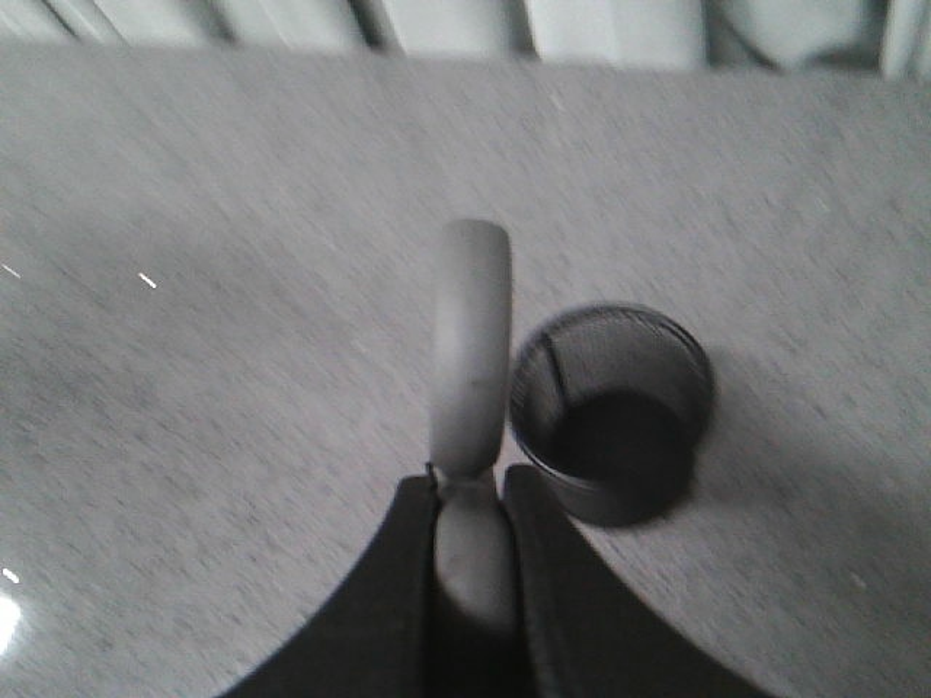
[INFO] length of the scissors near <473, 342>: 4 centimetres
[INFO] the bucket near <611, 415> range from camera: 40 centimetres
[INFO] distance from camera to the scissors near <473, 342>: 9 centimetres
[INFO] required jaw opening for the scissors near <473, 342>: 1 centimetre
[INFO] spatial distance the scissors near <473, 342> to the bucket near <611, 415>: 32 centimetres
